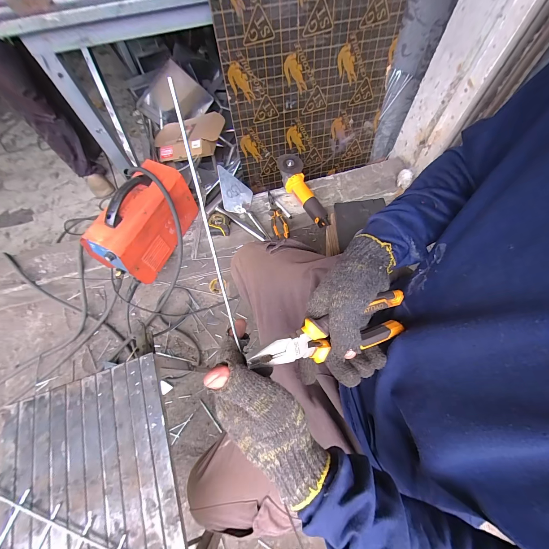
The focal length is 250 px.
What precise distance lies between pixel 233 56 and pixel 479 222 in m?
0.788

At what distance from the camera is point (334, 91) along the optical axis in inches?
33.15

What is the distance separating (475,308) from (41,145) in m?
2.309

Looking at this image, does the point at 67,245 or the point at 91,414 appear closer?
the point at 91,414

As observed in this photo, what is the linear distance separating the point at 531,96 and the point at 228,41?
72.9cm

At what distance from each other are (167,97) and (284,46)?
825 mm

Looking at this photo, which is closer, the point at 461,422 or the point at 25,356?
the point at 461,422

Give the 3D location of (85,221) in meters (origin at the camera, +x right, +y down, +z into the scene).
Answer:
(-1.041, -0.293, 1.385)

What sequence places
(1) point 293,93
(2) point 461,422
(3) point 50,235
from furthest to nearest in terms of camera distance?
(3) point 50,235 > (1) point 293,93 > (2) point 461,422

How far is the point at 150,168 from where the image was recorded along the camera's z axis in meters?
0.738

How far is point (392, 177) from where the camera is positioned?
99.2 cm

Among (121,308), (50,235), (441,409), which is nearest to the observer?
(441,409)

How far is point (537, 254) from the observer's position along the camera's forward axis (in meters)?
0.167

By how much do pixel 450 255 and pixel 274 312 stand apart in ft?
1.073

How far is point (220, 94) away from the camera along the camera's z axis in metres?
1.351

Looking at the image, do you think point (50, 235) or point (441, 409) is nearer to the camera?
point (441, 409)

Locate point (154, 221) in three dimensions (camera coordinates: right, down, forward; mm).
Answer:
(-348, -154, 728)

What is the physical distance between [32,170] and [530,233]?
2.236 meters

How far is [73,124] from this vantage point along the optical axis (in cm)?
124.2

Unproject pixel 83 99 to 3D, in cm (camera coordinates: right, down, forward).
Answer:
(-55.3, -50.6, 72.8)

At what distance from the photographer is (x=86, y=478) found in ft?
1.253

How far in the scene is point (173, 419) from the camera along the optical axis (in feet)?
2.480

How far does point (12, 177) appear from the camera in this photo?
152.7 cm
